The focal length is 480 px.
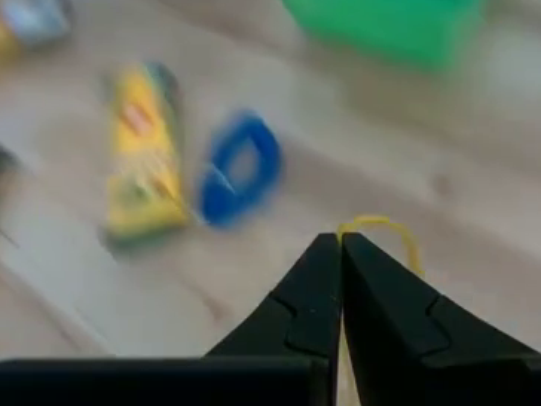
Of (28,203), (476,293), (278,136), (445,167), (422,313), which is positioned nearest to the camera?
(422,313)

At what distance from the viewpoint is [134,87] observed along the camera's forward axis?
10.95 inches

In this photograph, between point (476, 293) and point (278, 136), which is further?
point (278, 136)

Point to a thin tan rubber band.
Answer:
[379, 229]

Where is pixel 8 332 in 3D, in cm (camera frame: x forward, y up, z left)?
(25.9, -6.6, 13.3)

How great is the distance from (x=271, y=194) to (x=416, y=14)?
10.9 centimetres

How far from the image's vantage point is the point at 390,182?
0.759 ft

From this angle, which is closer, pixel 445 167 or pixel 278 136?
pixel 445 167

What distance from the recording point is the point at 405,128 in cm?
24.0

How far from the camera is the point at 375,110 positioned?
24.8cm

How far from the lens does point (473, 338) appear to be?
60 millimetres

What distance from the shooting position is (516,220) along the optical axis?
0.207 m

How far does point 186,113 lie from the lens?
0.924ft

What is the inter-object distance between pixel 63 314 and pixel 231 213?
0.101 meters

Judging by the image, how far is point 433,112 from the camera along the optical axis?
9.38 inches

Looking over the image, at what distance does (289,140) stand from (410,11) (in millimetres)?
89

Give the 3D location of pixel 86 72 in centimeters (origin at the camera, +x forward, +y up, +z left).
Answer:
(31.8, 8.5, 11.9)

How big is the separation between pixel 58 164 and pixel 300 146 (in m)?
0.147
